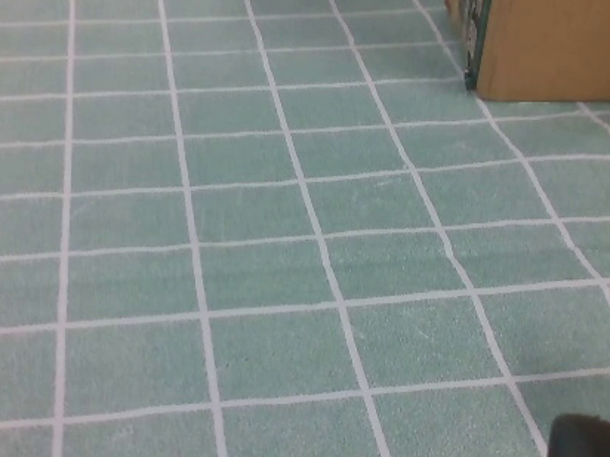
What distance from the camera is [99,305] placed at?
0.317 m

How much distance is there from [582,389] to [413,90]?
0.201 m

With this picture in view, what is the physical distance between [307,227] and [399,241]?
3.7cm

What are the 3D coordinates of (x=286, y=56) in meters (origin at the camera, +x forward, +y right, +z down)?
(0.476, -0.010, -0.089)

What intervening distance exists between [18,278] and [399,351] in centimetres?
14.1

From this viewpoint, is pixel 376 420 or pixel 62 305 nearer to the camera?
pixel 376 420

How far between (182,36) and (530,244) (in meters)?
0.233

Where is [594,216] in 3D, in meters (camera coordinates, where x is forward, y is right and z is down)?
(0.372, 0.117, -0.004)

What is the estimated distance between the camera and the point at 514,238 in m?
0.358

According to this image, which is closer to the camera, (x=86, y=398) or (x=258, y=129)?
(x=86, y=398)

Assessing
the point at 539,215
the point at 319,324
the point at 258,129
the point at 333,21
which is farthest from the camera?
the point at 333,21

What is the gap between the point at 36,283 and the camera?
0.325m

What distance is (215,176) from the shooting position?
385 mm

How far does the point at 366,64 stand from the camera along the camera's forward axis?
1.552ft

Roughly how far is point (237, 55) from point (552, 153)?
0.170 meters

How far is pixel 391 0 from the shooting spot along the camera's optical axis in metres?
0.536

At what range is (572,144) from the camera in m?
0.416

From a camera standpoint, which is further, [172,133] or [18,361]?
[172,133]

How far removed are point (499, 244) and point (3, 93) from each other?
24.4 cm

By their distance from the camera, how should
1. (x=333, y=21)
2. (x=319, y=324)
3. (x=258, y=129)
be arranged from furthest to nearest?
(x=333, y=21)
(x=258, y=129)
(x=319, y=324)

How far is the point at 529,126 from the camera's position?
0.427m

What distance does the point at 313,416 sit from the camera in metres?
0.280

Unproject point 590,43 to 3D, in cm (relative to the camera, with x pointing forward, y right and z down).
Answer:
(42.4, 12.9, -8.4)
